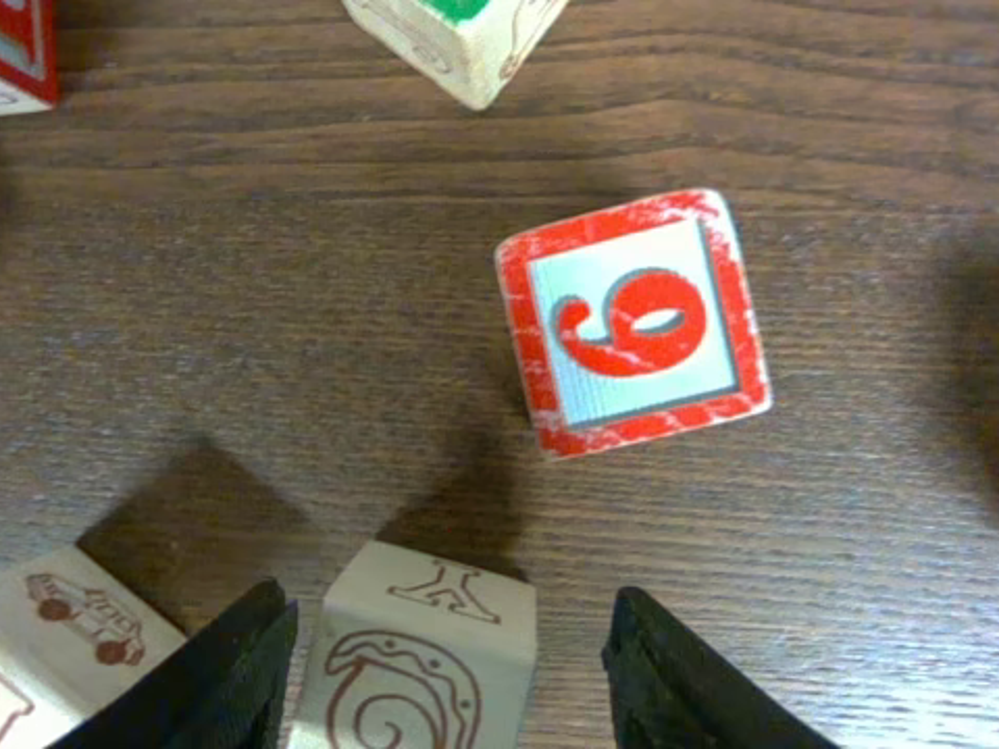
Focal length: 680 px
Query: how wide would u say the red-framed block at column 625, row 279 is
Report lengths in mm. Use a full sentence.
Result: In reality, the red-framed block at column 625, row 279 is 29 mm wide.
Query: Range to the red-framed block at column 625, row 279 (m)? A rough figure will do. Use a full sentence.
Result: The red-framed block at column 625, row 279 appears at a camera distance of 0.09 m.
